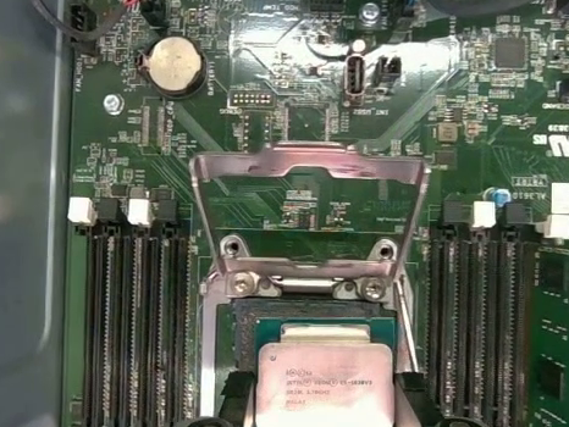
* **viewer distance to the spot at (465,243):** 170 mm
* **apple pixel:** not in frame
* **the coin battery seen at (177,65) depth value:** 175 mm
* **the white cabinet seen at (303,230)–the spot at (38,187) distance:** not in frame
